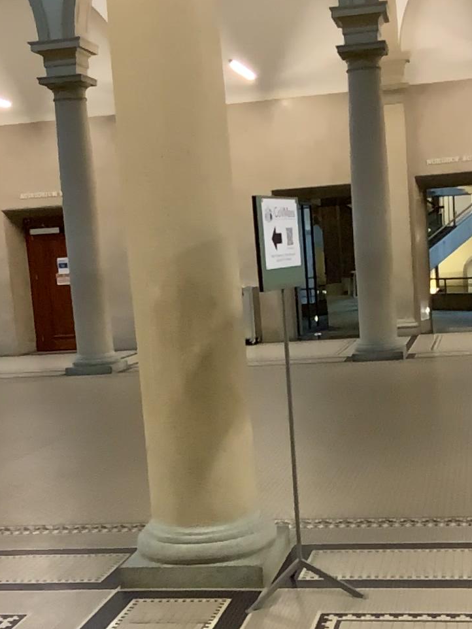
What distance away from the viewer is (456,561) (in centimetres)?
486

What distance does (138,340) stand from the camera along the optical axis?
4995 mm

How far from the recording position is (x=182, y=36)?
4831mm

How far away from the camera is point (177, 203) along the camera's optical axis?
487cm

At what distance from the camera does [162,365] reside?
4957 millimetres

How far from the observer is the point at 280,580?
15.8ft

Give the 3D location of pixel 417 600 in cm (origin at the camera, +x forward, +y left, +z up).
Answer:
(444, -79, -125)

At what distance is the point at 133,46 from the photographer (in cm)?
492

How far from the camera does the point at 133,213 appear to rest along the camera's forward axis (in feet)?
16.4

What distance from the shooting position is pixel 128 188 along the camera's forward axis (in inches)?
197

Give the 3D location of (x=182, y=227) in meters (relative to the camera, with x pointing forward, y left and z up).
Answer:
(4.89, 0.25, 0.40)
